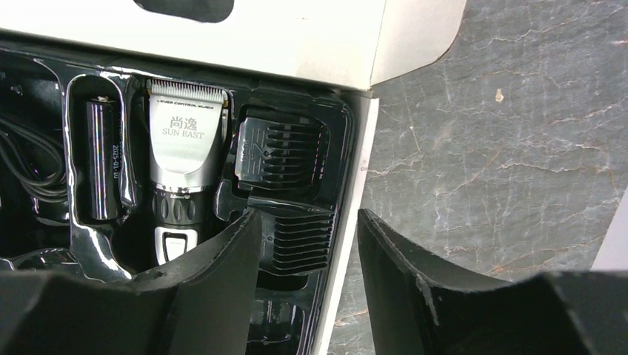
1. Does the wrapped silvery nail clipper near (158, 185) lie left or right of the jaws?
Not in view
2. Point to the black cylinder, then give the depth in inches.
(102, 159), 6.6 inches
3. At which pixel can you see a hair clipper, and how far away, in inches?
(185, 140), 6.9 inches
